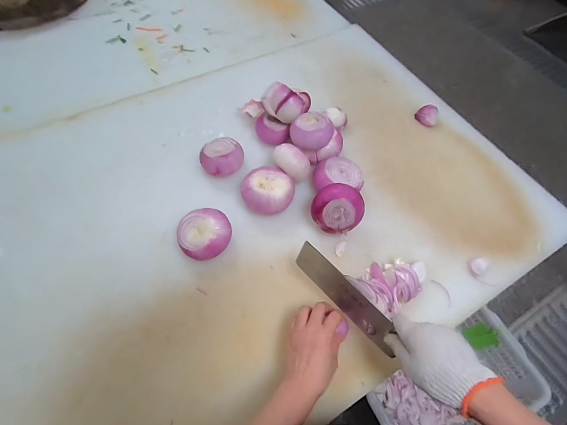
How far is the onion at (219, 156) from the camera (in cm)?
62.0
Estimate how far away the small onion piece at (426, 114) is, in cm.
71.6
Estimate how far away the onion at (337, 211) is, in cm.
55.1
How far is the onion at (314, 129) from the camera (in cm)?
59.9
